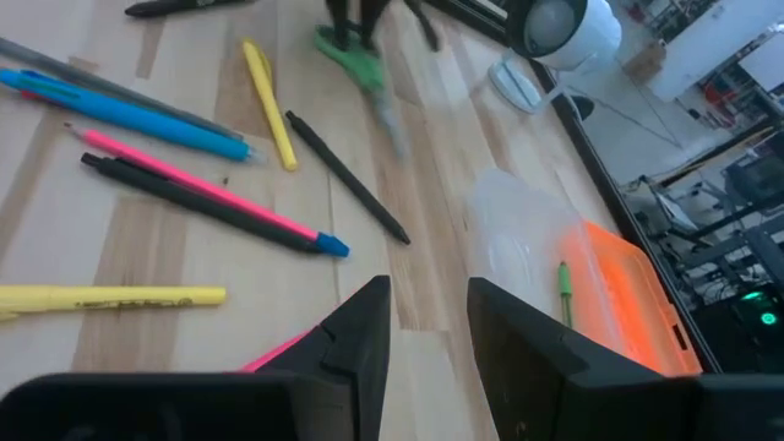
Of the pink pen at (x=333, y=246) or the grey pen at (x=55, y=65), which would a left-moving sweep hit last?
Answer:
The grey pen.
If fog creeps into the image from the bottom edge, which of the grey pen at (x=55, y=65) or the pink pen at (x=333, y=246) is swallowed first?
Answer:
The pink pen.
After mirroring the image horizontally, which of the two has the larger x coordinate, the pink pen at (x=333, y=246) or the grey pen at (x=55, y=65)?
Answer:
The grey pen.
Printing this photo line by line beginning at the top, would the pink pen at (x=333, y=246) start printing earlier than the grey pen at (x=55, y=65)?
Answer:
No.
